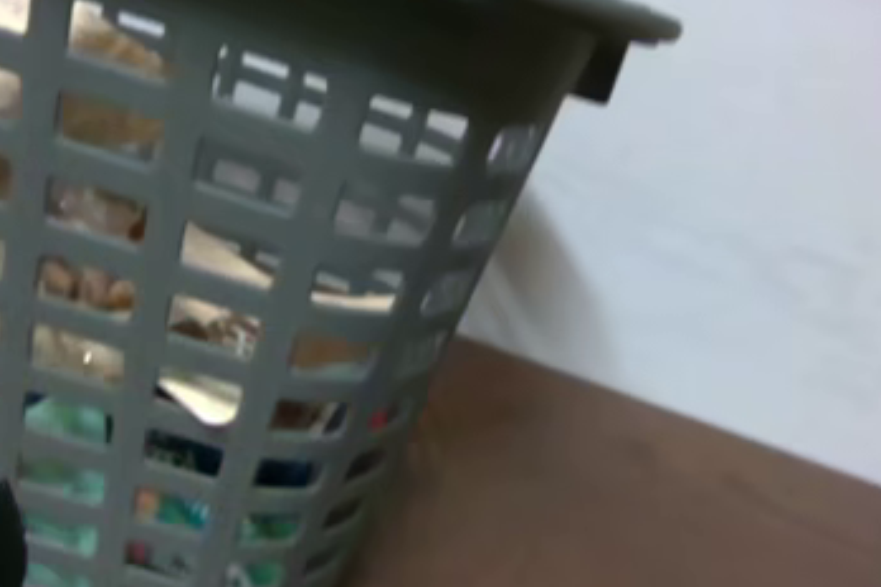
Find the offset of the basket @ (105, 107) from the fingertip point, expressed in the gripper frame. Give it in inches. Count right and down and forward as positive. -3.5, -0.7, 5.0
